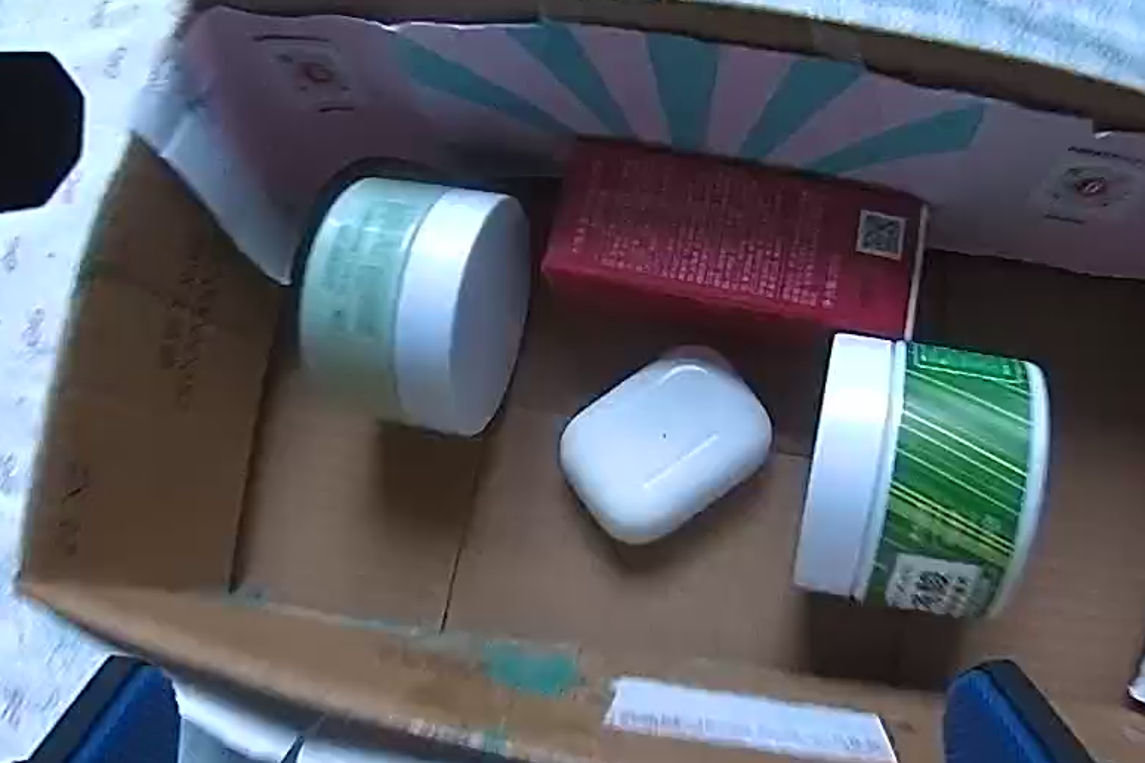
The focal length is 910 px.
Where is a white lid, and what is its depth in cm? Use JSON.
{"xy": [861, 377], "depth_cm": 20.1}
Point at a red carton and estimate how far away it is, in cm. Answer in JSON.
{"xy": [738, 244], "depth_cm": 23.5}
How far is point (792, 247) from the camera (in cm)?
23.2
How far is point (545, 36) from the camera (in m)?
0.207
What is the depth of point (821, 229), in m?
0.232
